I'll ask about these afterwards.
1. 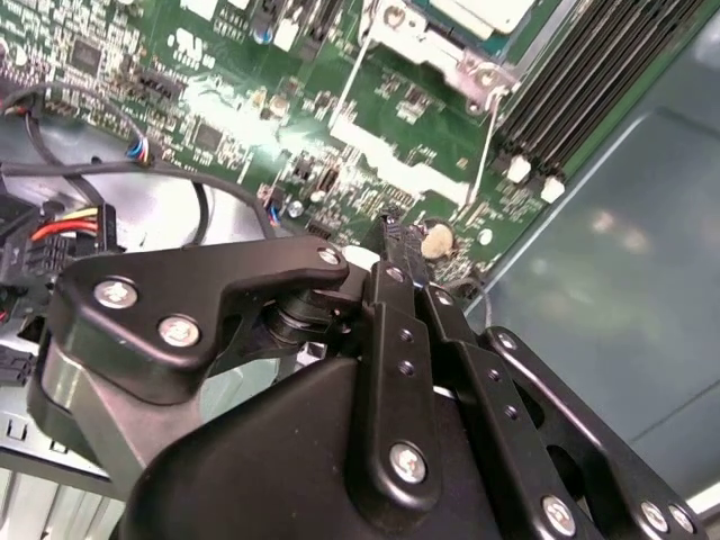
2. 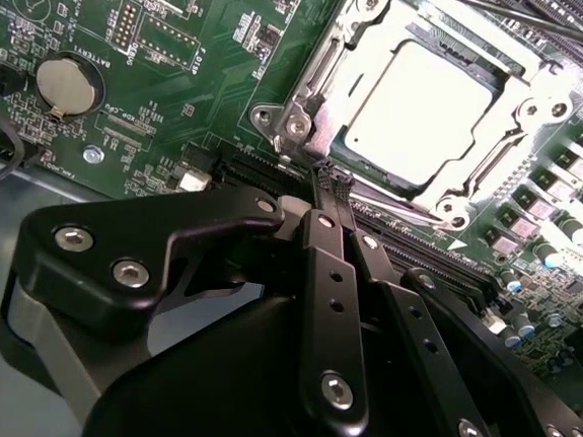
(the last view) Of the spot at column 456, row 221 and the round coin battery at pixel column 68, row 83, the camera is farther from the spot at column 456, row 221.
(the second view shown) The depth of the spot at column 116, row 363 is 2.6 in.
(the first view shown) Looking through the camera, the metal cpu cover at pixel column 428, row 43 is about 7.1 in away.
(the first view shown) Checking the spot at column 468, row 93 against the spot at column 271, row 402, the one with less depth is the spot at column 271, row 402.
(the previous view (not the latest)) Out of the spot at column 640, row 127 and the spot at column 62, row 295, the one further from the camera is the spot at column 640, row 127.
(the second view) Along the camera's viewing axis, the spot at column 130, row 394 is 2.3 in out.
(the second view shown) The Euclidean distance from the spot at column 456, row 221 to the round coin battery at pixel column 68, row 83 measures 6.3 in.
